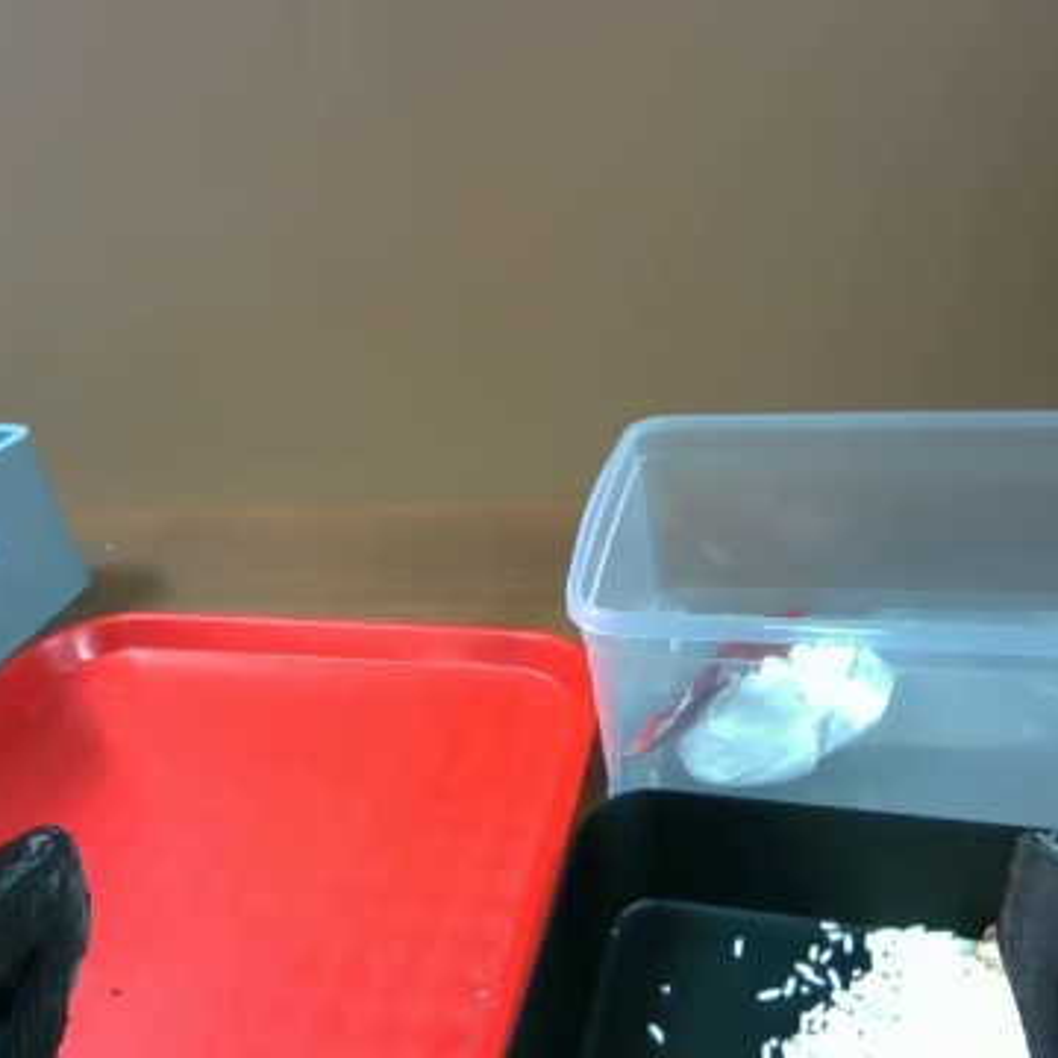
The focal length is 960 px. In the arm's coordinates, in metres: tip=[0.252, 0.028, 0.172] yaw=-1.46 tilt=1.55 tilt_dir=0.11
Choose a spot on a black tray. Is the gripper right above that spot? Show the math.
Black tray: pixel (700, 871)
Spot straight below the gripper: below the image
Gap right in the image ≈ 0.038 m
Gap up in the image ≈ 0.166 m
Image right, in the arm's axes = (cos(yaw), sin(yaw)) = (cos(-1.46), sin(-1.46)) = (0.111, -0.994)
Image up, in the arm's axes = (-sin(yaw), cos(yaw)) = (0.994, 0.111)
Move = gap right * image right + gap up * image up = 0.038 * (0.111, -0.994) + 0.166 * (0.994, 0.111) = (0.169, -0.019) m
New position = tip + move = (0.252, 0.028) + (0.169, -0.019) = (0.421, 0.009) m
Length of the move = sqrt(0.169^2 + (-0.019)^2) = 0.170 m
Lined up (within 0.02 m)? 0.170 >= 0.02, so no
